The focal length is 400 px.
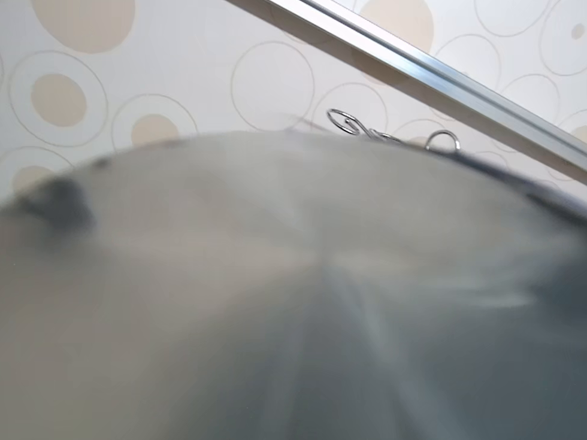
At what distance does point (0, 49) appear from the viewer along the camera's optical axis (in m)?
0.431

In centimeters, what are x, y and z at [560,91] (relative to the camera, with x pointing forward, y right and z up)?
(54.0, 36.7, 16.6)

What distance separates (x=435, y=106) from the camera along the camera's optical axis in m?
0.529

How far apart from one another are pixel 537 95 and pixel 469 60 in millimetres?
117

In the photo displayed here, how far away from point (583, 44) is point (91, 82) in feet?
2.031

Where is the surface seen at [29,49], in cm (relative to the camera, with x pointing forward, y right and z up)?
(43.5, -28.8, 17.6)

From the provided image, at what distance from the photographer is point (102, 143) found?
0.491 m

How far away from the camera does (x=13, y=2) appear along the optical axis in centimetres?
41.4

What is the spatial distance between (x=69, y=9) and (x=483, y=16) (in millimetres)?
477

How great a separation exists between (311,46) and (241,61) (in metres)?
0.085

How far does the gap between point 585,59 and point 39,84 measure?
684mm

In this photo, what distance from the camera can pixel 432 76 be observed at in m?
0.479

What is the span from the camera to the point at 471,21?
19.01 inches

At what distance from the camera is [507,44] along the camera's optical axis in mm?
501

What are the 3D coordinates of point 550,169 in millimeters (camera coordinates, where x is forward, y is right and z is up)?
(598, 389, 72)

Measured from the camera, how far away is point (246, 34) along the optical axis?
460 millimetres

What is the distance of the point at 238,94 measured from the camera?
491 millimetres
